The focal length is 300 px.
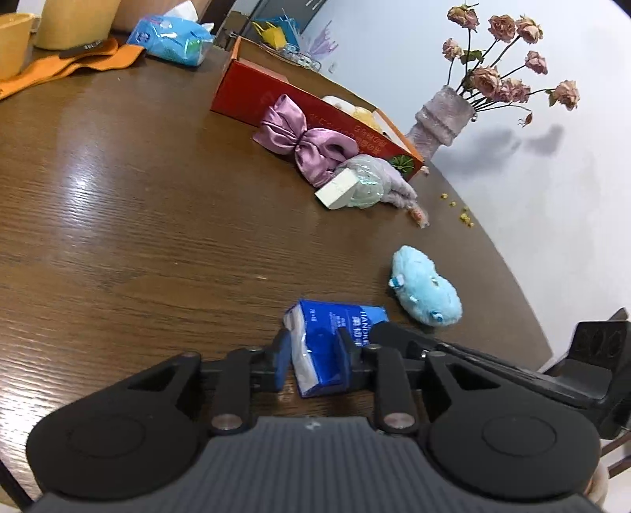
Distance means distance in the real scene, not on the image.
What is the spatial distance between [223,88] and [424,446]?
360 millimetres

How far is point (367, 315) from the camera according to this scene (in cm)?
18.3

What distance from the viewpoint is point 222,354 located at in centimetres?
14.7

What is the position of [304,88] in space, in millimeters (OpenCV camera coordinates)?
(-19, -339, 502)

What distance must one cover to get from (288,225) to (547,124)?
901mm

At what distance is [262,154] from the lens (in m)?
0.302

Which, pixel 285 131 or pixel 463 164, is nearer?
pixel 285 131

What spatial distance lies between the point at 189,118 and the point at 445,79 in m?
1.150

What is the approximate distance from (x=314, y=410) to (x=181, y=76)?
43.7 centimetres

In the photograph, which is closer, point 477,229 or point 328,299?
point 328,299

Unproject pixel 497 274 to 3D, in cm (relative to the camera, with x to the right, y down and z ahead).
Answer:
(41.4, 2.5, 57.3)

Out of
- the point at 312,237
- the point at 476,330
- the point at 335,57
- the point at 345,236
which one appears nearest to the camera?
the point at 312,237

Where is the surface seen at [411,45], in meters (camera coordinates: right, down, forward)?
(0.495, -1.116, 1.142)

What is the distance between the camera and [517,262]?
0.688m

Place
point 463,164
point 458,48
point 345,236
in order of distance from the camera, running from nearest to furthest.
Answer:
1. point 345,236
2. point 458,48
3. point 463,164

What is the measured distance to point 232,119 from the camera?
31.8cm

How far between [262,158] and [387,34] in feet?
5.417

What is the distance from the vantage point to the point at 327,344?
15.4cm

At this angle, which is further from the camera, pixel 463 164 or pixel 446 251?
pixel 463 164

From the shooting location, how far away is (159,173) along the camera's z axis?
19.9cm

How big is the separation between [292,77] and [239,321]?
19.54 inches

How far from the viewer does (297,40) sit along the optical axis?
1984 millimetres

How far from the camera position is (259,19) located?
2.114 meters
